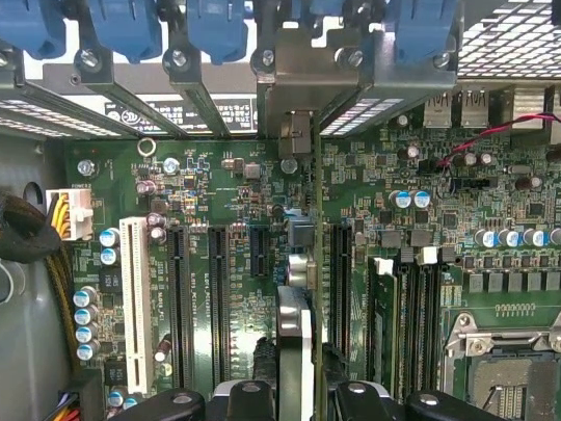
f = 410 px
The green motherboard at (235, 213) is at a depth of 20.6 centimeters.
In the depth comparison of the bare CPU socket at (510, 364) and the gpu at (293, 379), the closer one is the gpu.
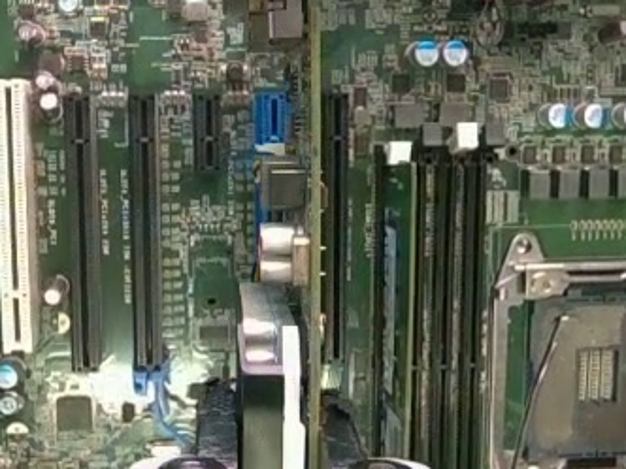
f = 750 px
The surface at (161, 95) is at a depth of 23.6 centimeters.
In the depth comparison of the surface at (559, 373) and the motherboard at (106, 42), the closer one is the motherboard at (106, 42).
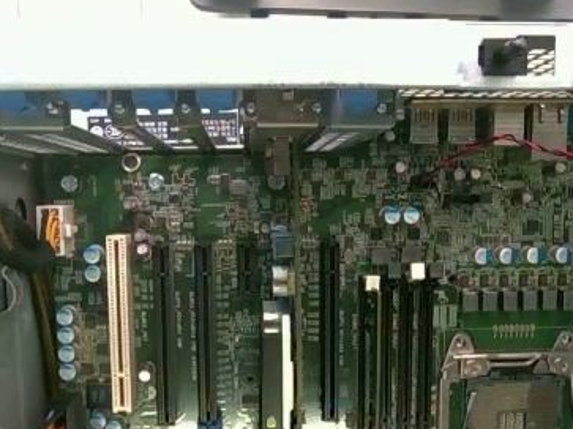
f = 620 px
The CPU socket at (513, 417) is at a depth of 31.6 centimeters.
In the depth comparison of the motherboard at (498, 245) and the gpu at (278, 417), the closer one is the gpu.
